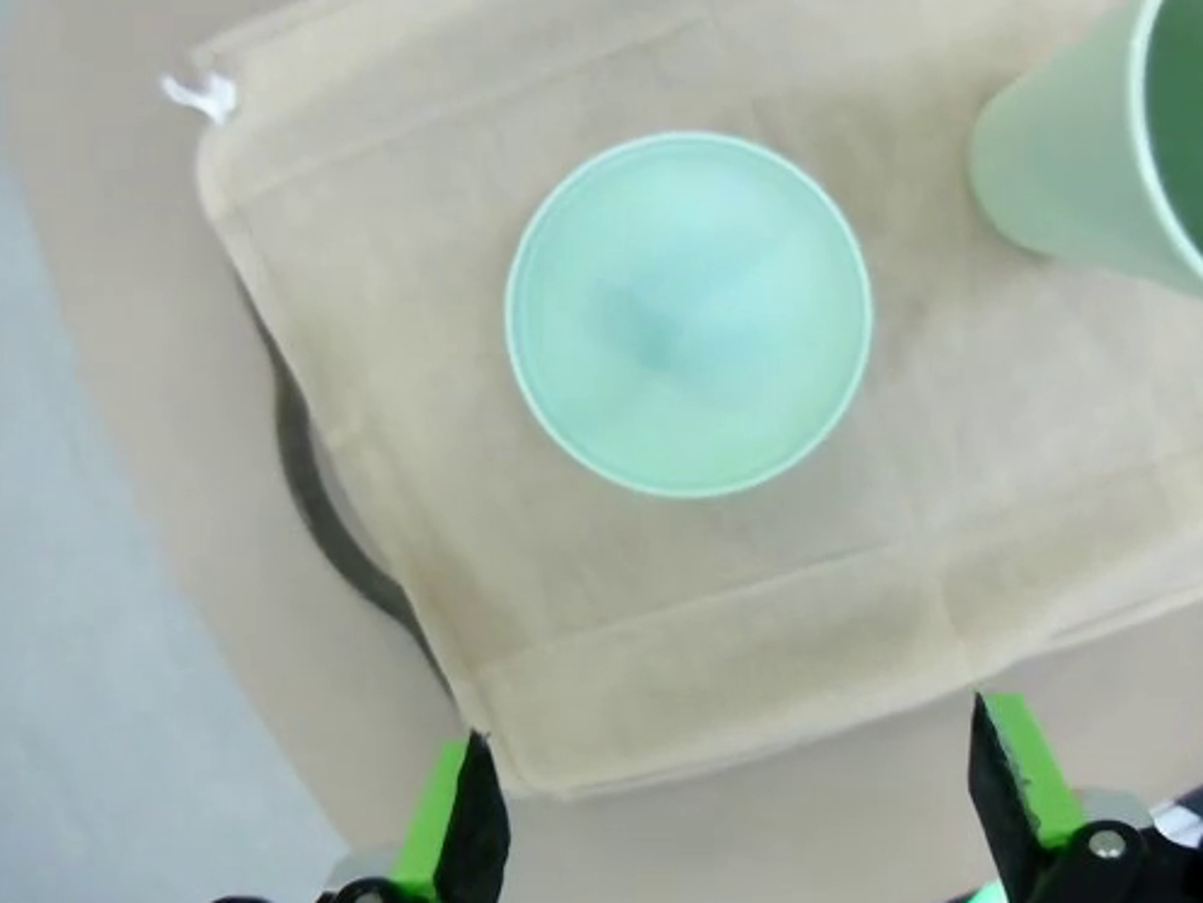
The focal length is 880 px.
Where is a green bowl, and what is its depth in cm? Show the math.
Pixel: (691, 315)
Edge pixels: (688, 134), (688, 497)
Span in the image = 497 - 134 = 363 px
Real span ≈ 11.8 cm
Depth = focal length · real span / span in the image = 880 · 11.8 / 363 = 28.6 cm
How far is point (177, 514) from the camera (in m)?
0.33
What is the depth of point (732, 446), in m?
0.29
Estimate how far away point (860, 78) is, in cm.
29.3
